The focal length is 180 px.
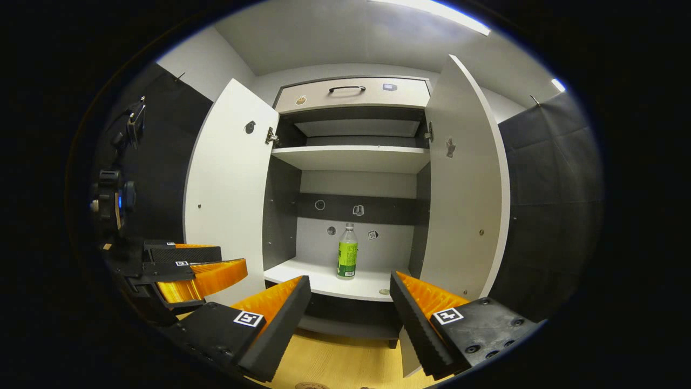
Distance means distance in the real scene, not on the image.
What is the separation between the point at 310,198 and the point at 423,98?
60.0cm

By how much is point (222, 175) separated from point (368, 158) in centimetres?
40.9

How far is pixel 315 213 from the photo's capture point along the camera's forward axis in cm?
68.9

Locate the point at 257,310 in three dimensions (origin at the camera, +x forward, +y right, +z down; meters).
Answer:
(0.075, -0.056, 0.079)

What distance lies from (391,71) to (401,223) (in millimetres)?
1467

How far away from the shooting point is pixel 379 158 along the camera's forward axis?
1.655 feet

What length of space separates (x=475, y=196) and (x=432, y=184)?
196 mm

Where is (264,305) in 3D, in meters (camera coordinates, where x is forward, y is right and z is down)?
(0.083, -0.054, 0.079)

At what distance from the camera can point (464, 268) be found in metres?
0.187

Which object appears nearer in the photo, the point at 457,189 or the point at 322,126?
the point at 457,189

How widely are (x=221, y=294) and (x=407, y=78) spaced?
2.988ft

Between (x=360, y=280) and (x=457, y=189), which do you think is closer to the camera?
(x=457, y=189)

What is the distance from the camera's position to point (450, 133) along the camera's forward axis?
0.265 m

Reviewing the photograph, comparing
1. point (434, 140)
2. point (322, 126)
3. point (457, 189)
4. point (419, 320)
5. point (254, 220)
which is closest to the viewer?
point (419, 320)

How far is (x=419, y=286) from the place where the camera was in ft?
0.349

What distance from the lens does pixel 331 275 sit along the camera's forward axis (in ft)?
1.737

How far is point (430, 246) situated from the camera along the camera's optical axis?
1.157ft

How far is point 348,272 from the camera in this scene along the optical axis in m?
0.500

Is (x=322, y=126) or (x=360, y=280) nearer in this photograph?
(x=360, y=280)

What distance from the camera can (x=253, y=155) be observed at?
40.7 cm

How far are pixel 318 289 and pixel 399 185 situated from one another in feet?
1.647

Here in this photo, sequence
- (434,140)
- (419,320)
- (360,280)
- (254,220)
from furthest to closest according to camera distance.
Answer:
(360,280), (254,220), (434,140), (419,320)

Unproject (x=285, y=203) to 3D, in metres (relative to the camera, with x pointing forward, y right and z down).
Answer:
(0.610, -0.227, 0.019)
